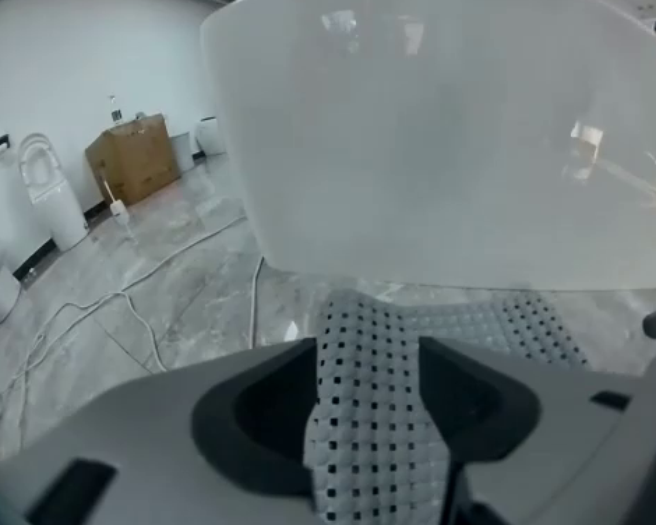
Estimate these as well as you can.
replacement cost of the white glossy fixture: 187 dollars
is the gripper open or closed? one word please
closed
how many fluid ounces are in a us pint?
16 fluid ounces
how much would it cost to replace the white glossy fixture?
It would cost 187 dollars to replace.
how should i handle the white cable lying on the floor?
lift it gently, don't yank it
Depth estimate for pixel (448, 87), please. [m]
Pixel (448, 87) sits about 0.197 m away.
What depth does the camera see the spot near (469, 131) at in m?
It's 0.225 m away.
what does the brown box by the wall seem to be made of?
cardboard
